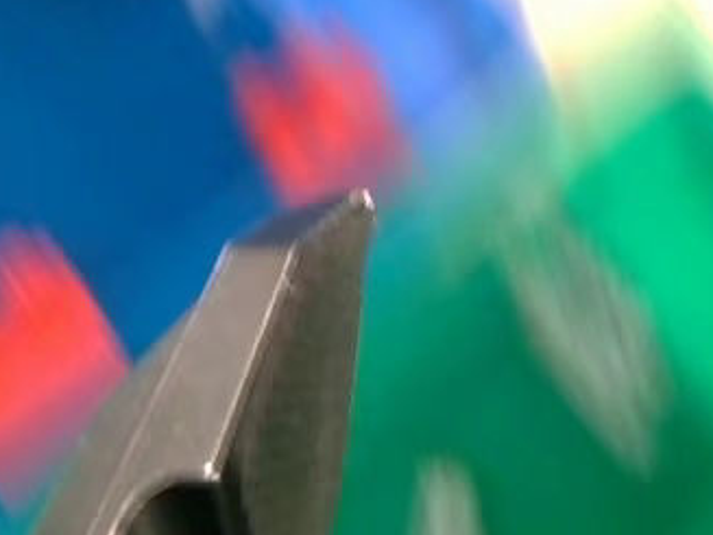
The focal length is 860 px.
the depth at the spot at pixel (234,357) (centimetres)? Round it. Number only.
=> 7
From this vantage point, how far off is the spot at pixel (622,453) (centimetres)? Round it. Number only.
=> 19
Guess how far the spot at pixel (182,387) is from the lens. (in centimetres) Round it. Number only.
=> 7
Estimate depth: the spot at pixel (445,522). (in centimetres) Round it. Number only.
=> 18
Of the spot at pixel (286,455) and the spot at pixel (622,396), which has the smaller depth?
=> spot at pixel (286,455)
